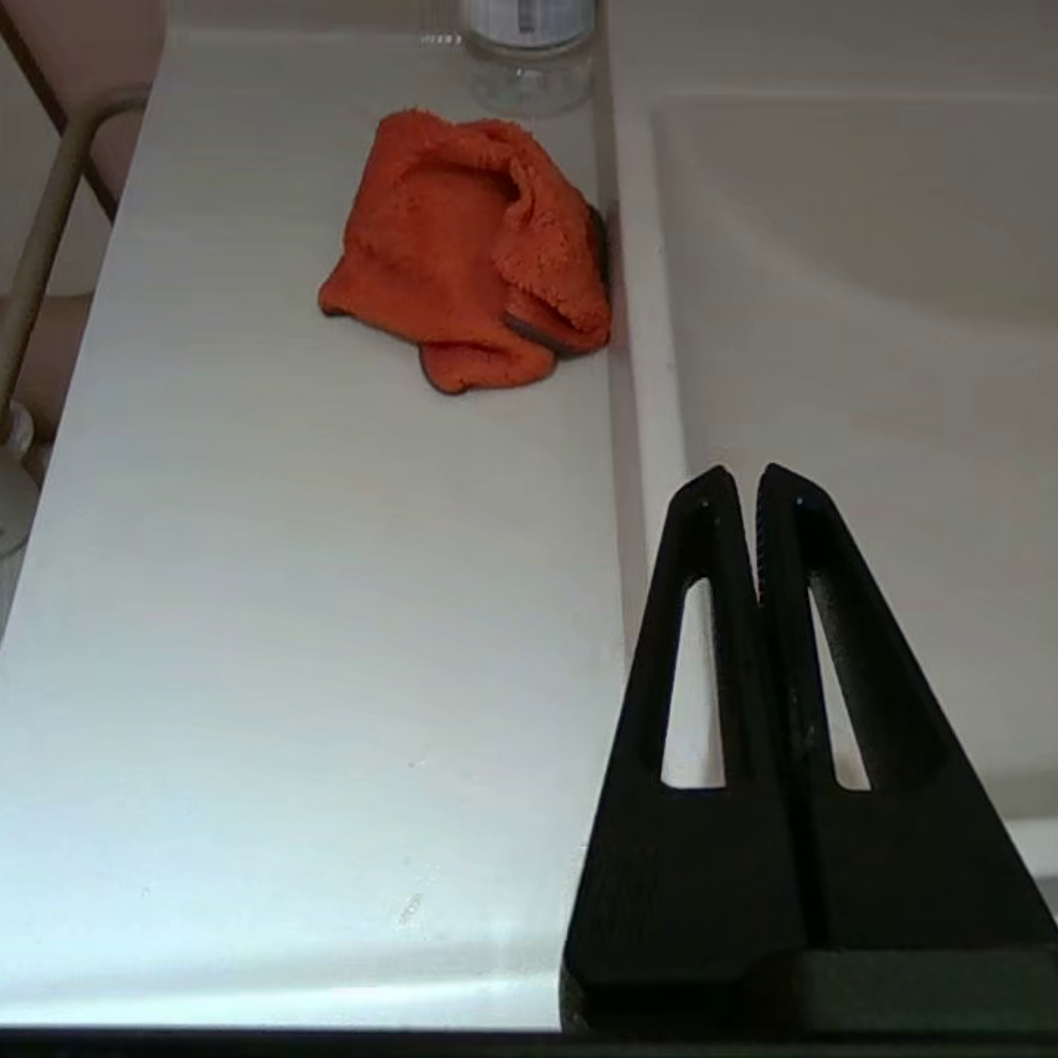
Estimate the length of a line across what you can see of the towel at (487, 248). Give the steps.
True size ~ 10.6 cm
Edges: (438, 389), (528, 133)
Size in pixels = sqrt((528 - 438)**2 + (389 - 133)**2) = 271 px
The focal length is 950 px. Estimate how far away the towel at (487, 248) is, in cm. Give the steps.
Depth = focal length * true size / size in pixels = 950 * 10.6 / 271 = 37.2 cm
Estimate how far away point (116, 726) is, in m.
0.314
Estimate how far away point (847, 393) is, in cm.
45.6
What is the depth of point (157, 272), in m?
0.413
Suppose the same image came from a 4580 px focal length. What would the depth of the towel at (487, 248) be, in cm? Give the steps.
Depth = focal length * true size / size in pixels = 4580 * 10.6 / 271 = 179.1 cm
